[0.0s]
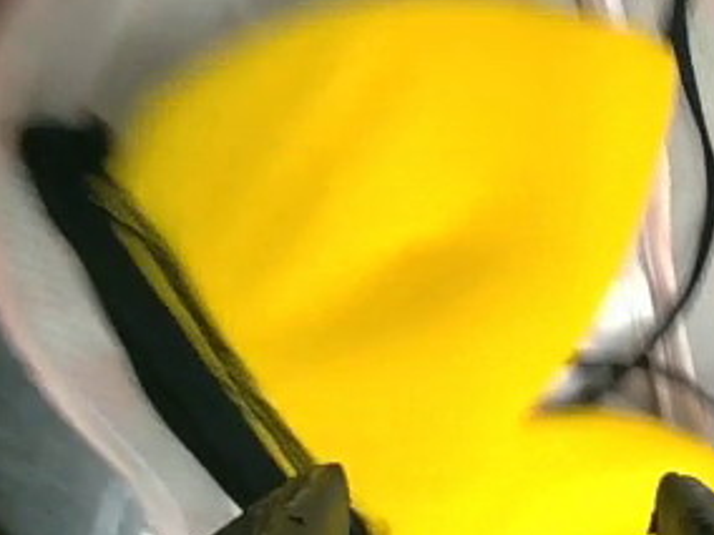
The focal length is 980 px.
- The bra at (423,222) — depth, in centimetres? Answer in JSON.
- {"value_cm": 24.4}
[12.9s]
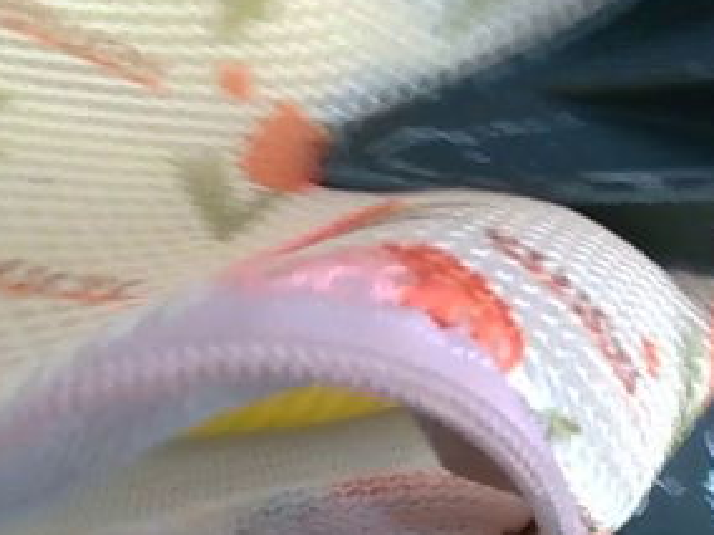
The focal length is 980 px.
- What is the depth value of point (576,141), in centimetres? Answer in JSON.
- {"value_cm": 14.3}
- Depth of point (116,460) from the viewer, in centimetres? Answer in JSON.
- {"value_cm": 10.5}
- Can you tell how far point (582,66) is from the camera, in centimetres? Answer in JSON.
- {"value_cm": 15.0}
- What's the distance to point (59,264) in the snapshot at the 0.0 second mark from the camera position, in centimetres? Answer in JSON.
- {"value_cm": 23.7}
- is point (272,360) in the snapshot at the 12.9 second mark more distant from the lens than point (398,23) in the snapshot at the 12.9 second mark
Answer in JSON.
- {"value": false}
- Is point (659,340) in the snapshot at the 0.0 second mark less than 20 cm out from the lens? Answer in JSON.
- {"value": false}
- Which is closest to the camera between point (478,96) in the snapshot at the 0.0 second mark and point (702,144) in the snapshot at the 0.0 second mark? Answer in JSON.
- {"value": "point (478,96) in the snapshot at the 0.0 second mark"}
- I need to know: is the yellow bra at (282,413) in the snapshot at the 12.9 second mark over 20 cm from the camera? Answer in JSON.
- {"value": false}
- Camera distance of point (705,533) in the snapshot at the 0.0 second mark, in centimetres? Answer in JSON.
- {"value_cm": 10.6}
